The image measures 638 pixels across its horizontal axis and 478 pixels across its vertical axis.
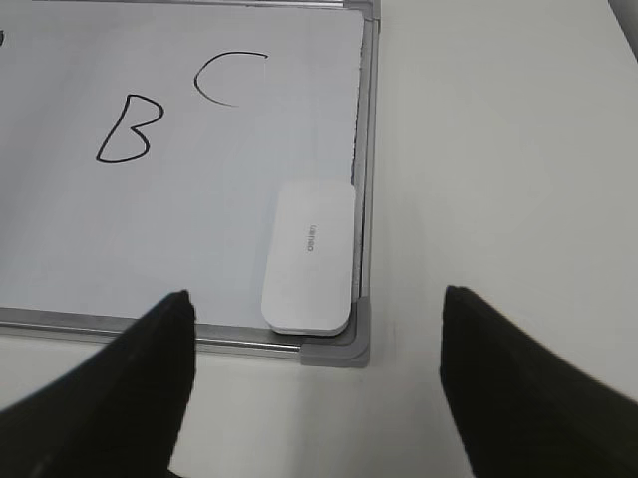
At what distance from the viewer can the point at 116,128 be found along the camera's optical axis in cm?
46.8

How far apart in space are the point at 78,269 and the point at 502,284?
1.043 ft

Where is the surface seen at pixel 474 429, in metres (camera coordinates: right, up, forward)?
(0.032, -0.043, 0.102)

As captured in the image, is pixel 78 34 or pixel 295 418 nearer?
pixel 295 418

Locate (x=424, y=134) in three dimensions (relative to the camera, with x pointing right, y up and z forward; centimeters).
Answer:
(9.7, 8.1, 46.1)

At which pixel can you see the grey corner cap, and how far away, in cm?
(356,349), 32.2 cm

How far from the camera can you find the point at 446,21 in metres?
0.576

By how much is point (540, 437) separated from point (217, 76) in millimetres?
499

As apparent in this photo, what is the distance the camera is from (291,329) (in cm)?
31.7

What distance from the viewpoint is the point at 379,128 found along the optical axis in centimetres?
46.8

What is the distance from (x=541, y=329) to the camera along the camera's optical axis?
340 mm

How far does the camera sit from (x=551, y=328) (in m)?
0.340

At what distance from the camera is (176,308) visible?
0.343 feet

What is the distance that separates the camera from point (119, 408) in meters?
0.076

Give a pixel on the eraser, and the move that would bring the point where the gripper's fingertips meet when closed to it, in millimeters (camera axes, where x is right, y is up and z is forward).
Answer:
(310, 255), offset (-7, 0, 239)

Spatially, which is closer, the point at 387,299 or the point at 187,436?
the point at 187,436

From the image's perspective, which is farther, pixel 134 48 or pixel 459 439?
pixel 134 48

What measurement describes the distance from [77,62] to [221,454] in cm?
44.4

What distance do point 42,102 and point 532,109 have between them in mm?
486
